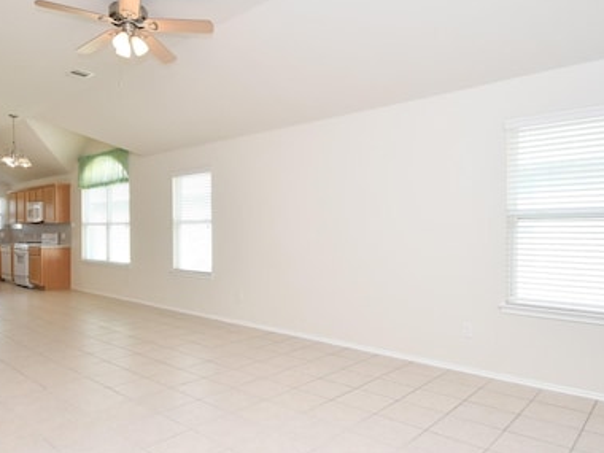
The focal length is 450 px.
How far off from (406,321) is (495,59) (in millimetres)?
2425

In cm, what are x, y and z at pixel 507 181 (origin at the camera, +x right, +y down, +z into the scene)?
(169, -37, 395)

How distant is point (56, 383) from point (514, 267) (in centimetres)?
391

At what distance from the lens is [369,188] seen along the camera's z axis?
15.5 ft

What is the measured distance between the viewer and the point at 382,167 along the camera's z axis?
4653 mm

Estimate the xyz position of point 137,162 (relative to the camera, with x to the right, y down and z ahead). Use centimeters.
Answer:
(-284, -109, 744)

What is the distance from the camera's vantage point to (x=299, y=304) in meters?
5.35

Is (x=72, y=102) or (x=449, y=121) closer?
(x=449, y=121)

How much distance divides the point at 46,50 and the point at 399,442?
453cm

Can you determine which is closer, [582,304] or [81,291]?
[582,304]

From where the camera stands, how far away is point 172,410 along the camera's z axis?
3081 millimetres

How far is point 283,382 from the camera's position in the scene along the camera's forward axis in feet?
12.4

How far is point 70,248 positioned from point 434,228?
790 cm

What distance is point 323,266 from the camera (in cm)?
512

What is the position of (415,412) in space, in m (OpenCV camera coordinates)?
(0.78, 1.30, 3.24)

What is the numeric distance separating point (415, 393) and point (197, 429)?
173cm

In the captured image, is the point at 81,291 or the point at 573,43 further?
the point at 81,291

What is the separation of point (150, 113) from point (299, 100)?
2.19 m

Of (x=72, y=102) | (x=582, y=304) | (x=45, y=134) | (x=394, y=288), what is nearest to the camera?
(x=582, y=304)

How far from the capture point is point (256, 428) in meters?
2.87

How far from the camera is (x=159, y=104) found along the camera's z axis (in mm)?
5450

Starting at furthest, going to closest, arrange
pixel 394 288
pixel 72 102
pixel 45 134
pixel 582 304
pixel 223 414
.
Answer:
pixel 45 134 → pixel 72 102 → pixel 394 288 → pixel 582 304 → pixel 223 414

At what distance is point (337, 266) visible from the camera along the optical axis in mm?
4993
